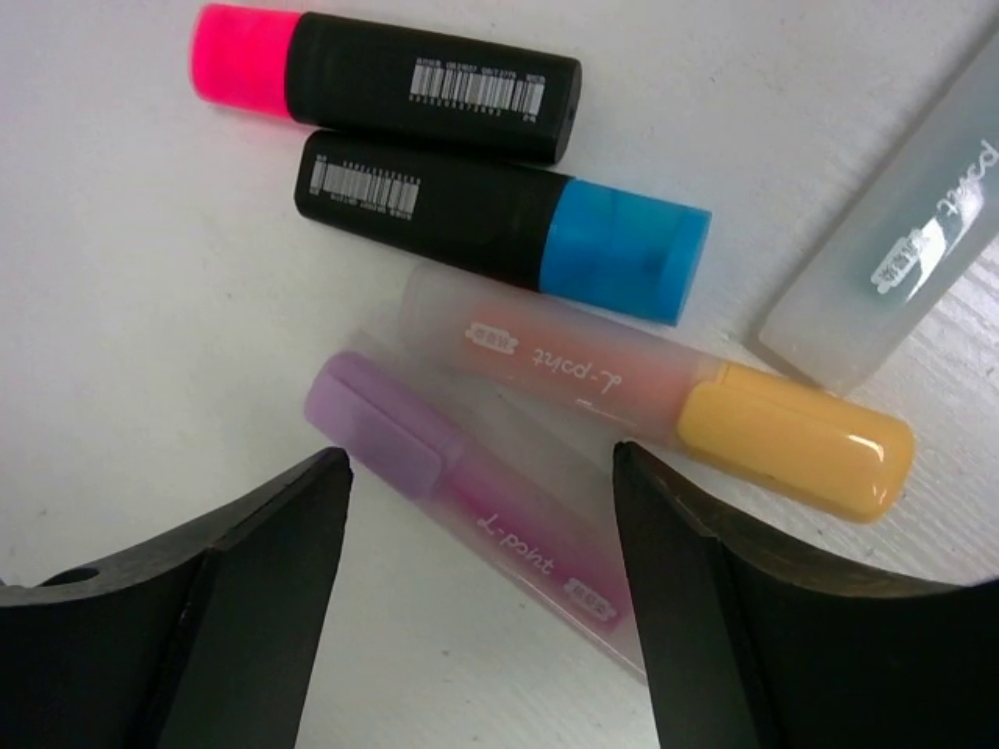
> Which way should the gripper drift, left or right, to steer clear of the orange-capped highlighter at (775, 433)?
Left.
> Suppose the robot spins its wrist half a turn around the camera's viewing axis. Would the blue-capped black highlighter at (536, 230) then appear left or right of the orange-capped highlighter at (775, 433)?
Right.
